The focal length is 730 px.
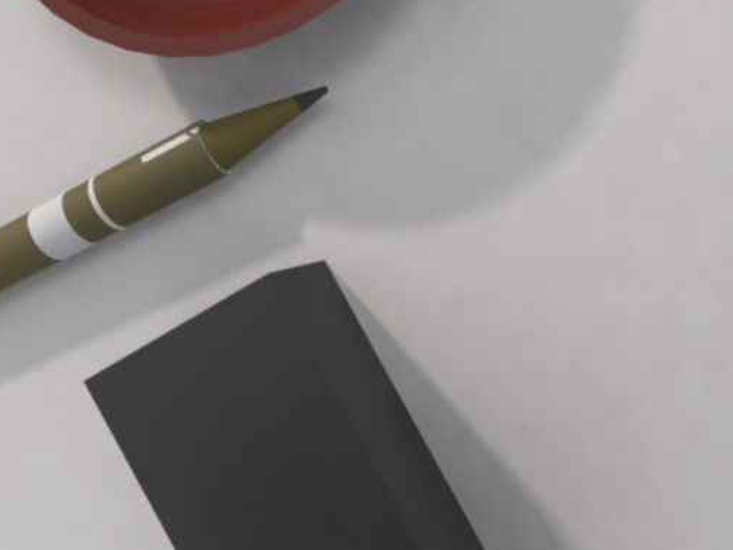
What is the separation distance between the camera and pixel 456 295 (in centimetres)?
12.5

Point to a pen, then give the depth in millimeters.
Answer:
(88, 213), 127 millimeters

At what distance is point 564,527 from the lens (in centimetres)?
12.4

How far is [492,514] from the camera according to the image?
126 millimetres

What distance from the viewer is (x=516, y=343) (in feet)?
0.404

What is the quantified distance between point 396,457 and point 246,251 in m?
0.047

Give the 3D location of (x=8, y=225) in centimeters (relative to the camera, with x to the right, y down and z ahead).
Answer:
(-6.5, -0.9, 13.2)

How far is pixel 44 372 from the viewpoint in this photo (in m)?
0.143

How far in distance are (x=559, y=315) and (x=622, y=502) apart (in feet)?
0.108

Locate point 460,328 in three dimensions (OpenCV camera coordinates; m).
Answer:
(0.016, 0.009, 0.125)

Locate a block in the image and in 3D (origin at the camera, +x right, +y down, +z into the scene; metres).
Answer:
(294, 471), at (-0.010, 0.028, 0.102)

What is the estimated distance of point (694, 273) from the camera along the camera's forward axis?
0.382ft

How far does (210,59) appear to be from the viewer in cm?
13.0

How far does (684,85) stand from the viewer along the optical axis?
4.51 inches

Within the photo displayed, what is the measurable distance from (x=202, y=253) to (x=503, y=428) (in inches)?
2.44
